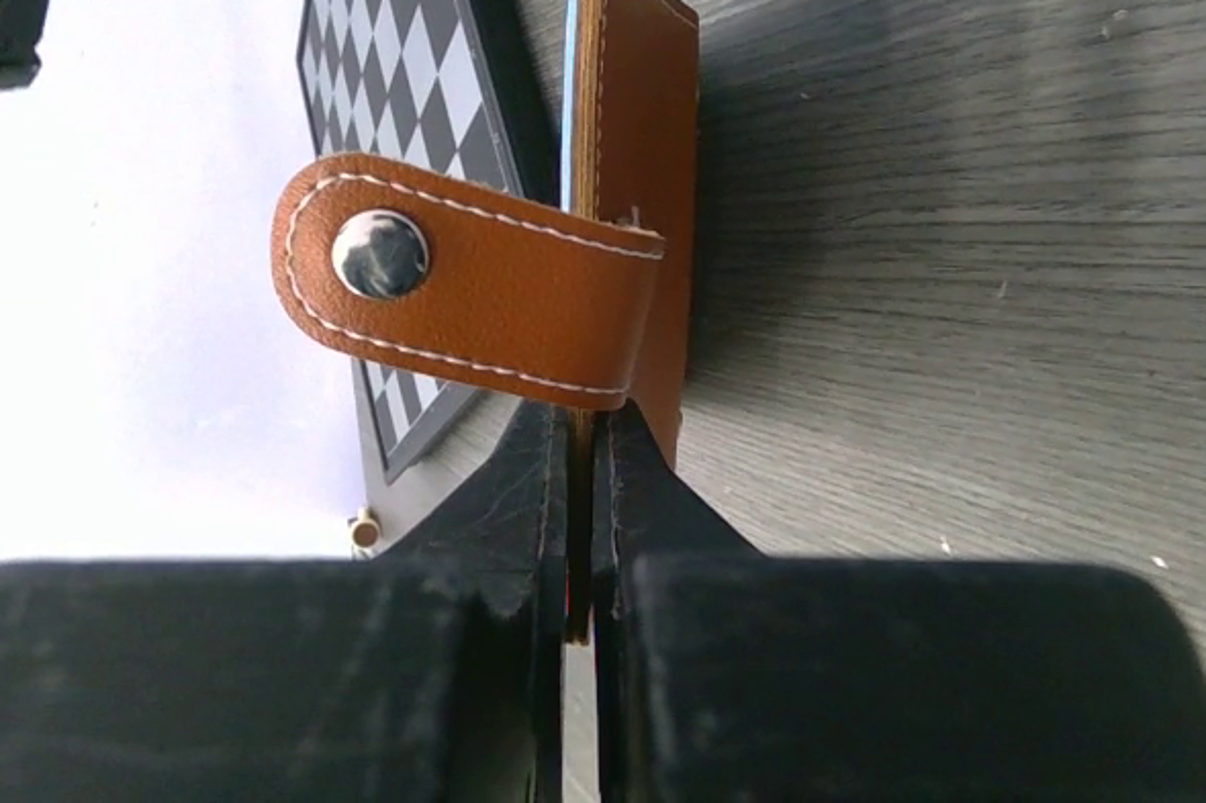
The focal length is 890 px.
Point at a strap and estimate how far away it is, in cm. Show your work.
Pixel: (518, 321)
Opposite edges: (273, 230), (641, 331)
Size in the image = sqrt((641 - 273)^2 + (331 - 230)^2) = 382 px
Physical size ≈ 4.2 cm
Depth = focal length * physical size / size in the image = 890 * 4.2 / 382 = 9.8 cm
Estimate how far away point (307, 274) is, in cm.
9.4
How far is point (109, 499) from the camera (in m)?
0.708
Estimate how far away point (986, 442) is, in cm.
16.8
